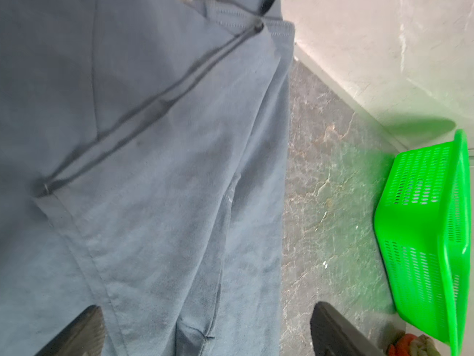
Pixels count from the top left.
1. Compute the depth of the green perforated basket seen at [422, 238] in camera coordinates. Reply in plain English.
35.5 cm, roughly.
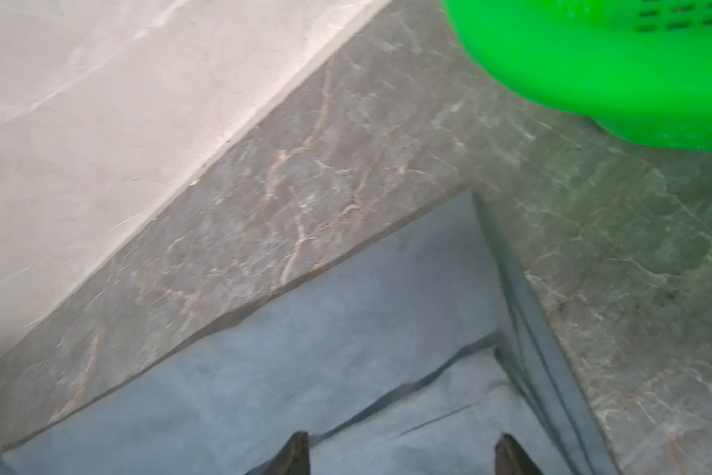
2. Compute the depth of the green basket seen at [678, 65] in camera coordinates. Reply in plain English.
5.9 cm, roughly.
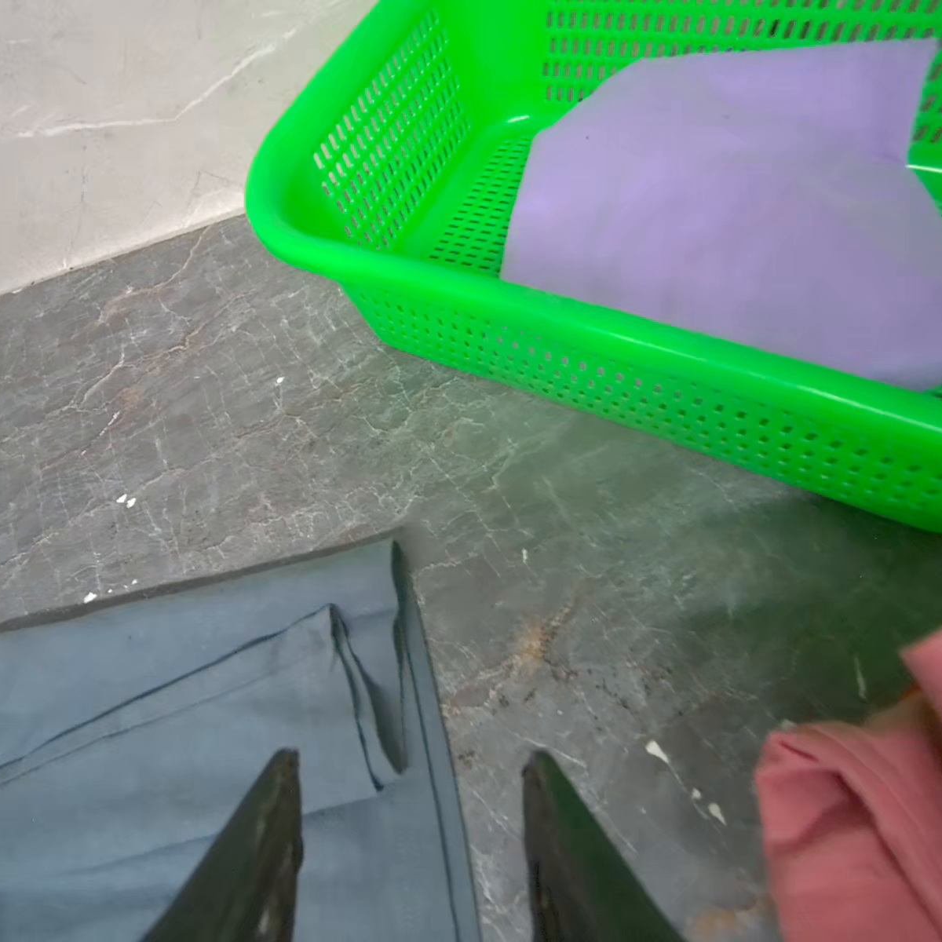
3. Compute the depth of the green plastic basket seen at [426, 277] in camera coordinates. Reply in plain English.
19.1 cm, roughly.
